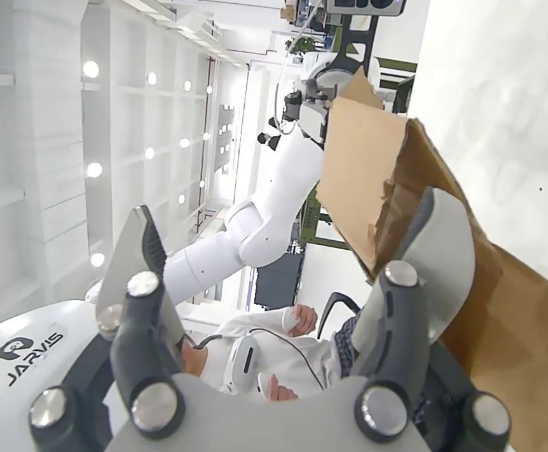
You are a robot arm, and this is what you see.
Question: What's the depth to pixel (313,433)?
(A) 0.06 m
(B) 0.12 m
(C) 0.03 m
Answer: (A) 0.06 m

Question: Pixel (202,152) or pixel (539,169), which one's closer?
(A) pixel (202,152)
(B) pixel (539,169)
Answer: (B) pixel (539,169)

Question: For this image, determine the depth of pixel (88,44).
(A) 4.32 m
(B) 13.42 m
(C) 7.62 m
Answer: (A) 4.32 m

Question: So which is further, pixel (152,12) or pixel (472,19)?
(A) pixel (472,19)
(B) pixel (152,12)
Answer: (B) pixel (152,12)

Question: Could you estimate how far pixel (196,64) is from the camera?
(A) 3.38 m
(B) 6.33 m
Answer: (B) 6.33 m

